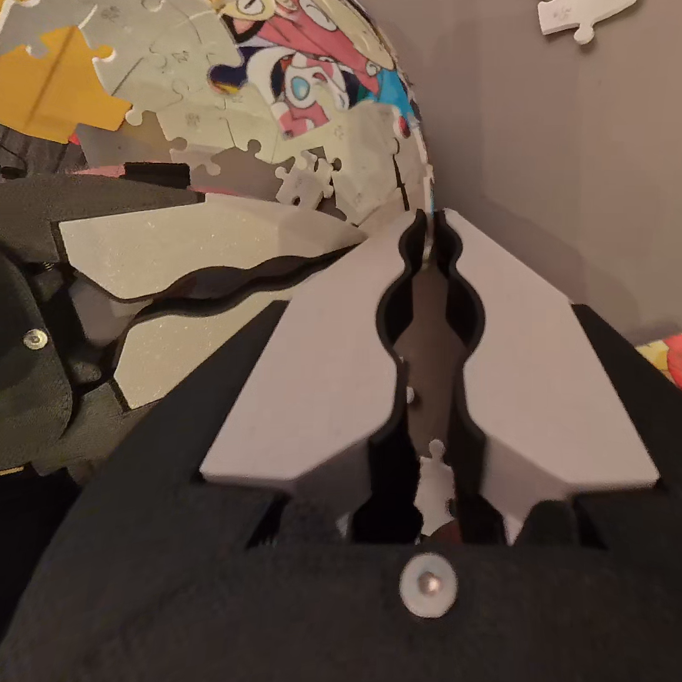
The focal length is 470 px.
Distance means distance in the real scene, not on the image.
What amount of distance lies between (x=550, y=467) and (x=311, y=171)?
0.430 feet

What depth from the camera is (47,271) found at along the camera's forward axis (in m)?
0.16

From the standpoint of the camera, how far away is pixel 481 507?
0.14 metres

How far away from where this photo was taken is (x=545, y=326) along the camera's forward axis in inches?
3.32

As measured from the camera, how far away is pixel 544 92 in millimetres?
126

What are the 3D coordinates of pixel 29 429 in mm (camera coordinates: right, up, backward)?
(-90, -23, -168)

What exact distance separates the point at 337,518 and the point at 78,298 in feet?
0.43

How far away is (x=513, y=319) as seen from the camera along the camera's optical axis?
0.09 meters

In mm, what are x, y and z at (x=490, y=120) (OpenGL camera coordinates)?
(50, 73, -141)

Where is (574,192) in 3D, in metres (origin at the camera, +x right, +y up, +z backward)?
(0.067, 0.043, -0.121)

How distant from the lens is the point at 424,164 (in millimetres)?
118

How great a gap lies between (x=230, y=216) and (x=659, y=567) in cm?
14.1

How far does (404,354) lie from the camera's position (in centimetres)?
16.6

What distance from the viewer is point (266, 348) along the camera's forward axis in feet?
0.29

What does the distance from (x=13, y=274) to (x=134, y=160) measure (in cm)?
23.1

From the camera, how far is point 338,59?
0.09 m
